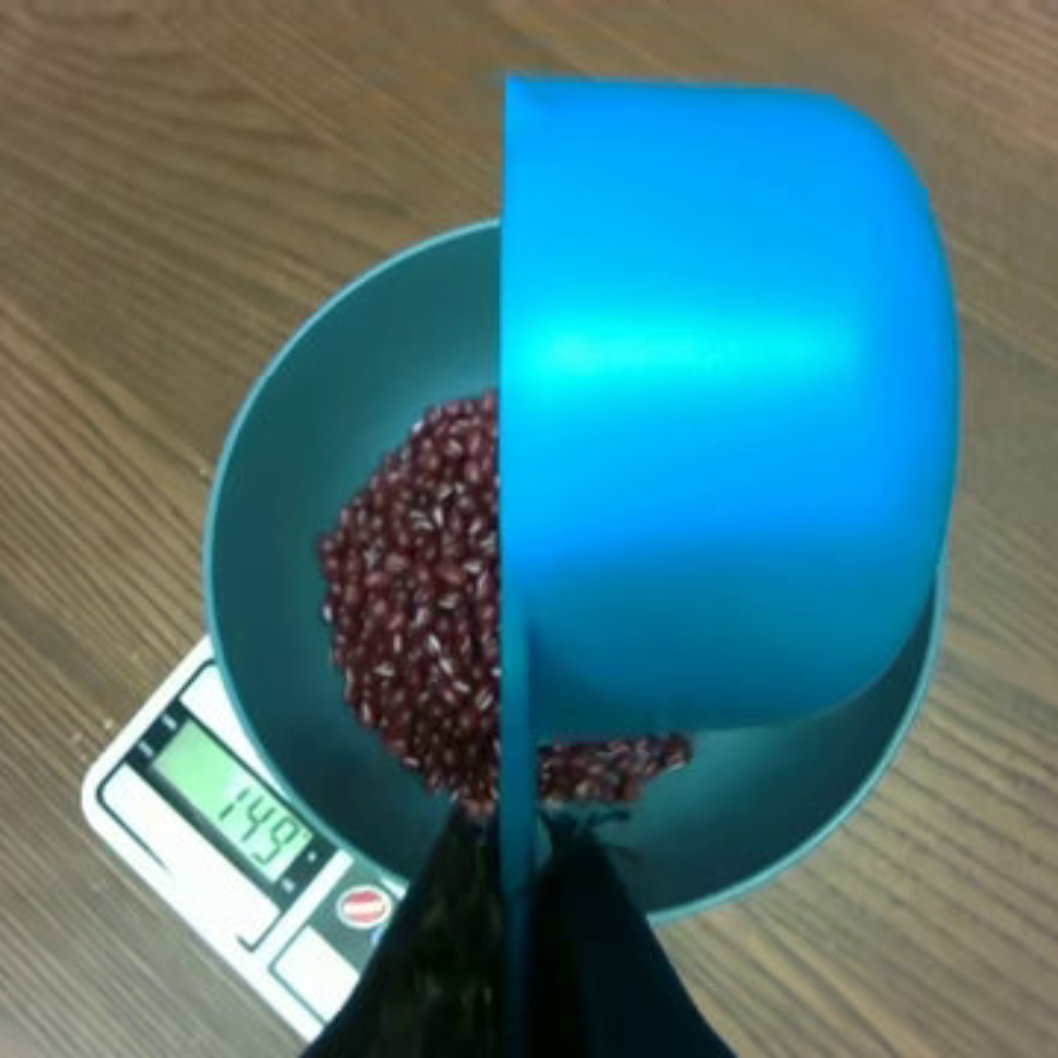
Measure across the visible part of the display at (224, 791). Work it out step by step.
Real size ≈ 5.2 cm
Opposite edges: (170, 737), (293, 860)
Apparent size = √((293 − 170)² + (860 − 737)²) = 174 px
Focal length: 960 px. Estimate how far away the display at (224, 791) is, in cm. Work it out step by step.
Depth = focal length × real size ÷ apparent size = 960 × 5.2 ÷ 174 = 28.7 cm
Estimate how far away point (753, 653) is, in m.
0.094
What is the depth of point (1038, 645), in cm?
31.4
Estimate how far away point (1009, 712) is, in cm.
30.8
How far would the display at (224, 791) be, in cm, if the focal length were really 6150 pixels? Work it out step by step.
Depth = focal length × real size ÷ apparent size = 6150 × 5.2 ÷ 174 = 183.8 cm
